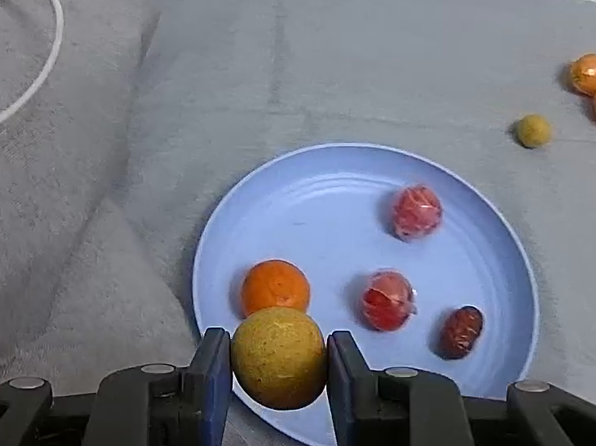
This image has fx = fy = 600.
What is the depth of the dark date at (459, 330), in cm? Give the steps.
Physical size ≈ 3.3 cm
Opposite edges: (446, 358), (472, 306)
Size in the image = sqrt((472 - 446)^2 + (358 - 306)^2) = 58 px
Distance from the camera = focal length * physical size / size in the image = 600 * 3.3 / 58 = 34.1 cm
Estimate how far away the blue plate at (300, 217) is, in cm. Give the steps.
Physical size ≈ 19.7 cm
Opposite edges: (209, 219), (536, 297)
Size in the image = sqrt((536 - 209)^2 + (297 - 219)^2) = 336 px
Distance from the camera = focal length * physical size / size in the image = 600 * 19.7 / 336 = 35.2 cm
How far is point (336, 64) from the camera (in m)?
0.462
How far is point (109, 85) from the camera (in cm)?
30.6
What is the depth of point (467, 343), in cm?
31.7
